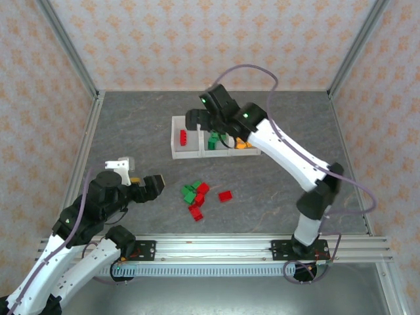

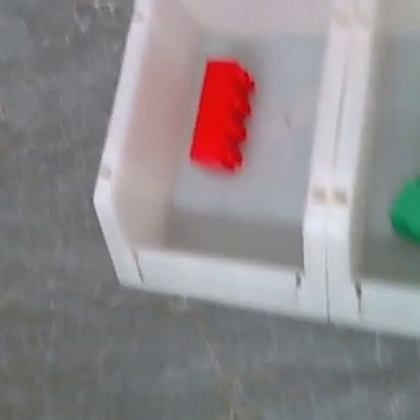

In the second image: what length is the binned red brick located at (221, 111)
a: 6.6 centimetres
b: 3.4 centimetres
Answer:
a
